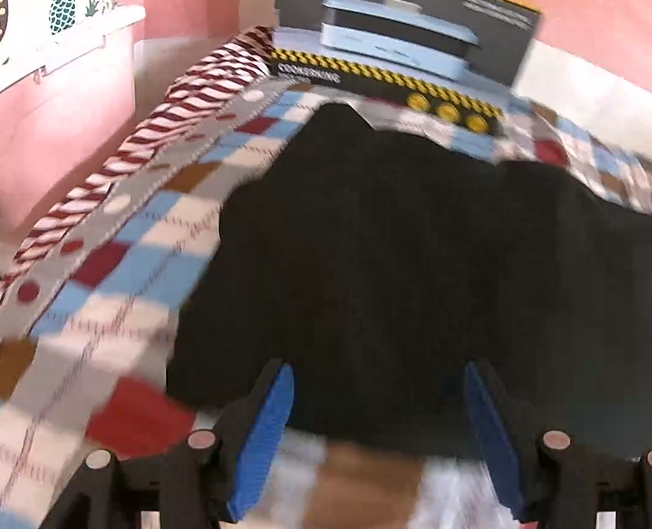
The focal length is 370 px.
What distance is there between the spot at (219,75) and the spot at (180,361)? [inches]
approximately 20.9 inches

Checking: how far is the spot at (219,75) from my camera right now? [inches]
approximately 22.0 inches

Need to know the nearer one: the spot at (293,149) or the spot at (172,137).
the spot at (293,149)

Which is more close to camera, the spot at (280,83) or the spot at (490,236)?
the spot at (490,236)

Straight-line distance, the spot at (293,149) to the spot at (280,83)? [inches]
approximately 14.4 inches

